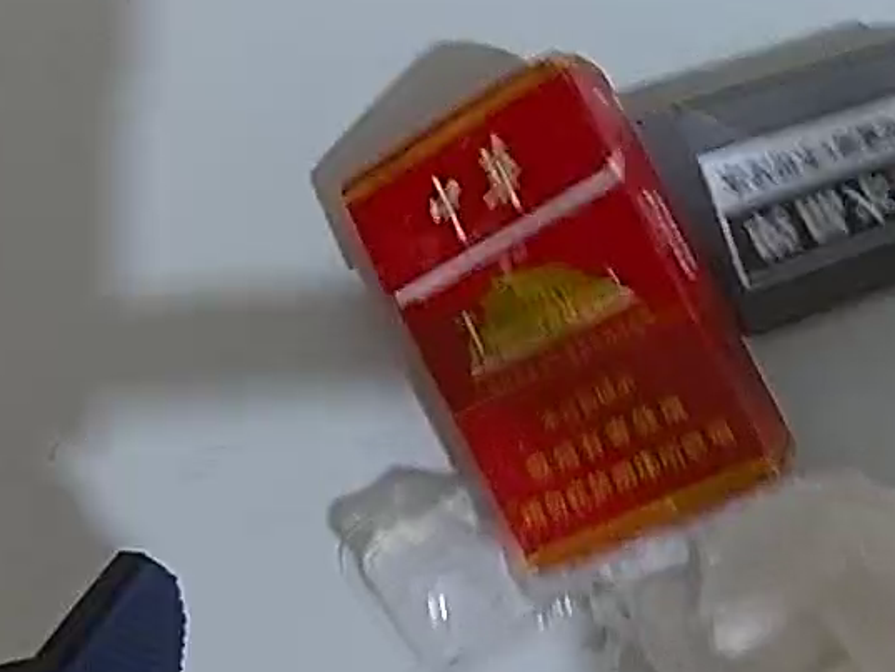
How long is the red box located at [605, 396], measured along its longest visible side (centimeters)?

approximately 8.6cm

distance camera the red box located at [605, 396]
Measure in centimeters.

approximately 18.7cm

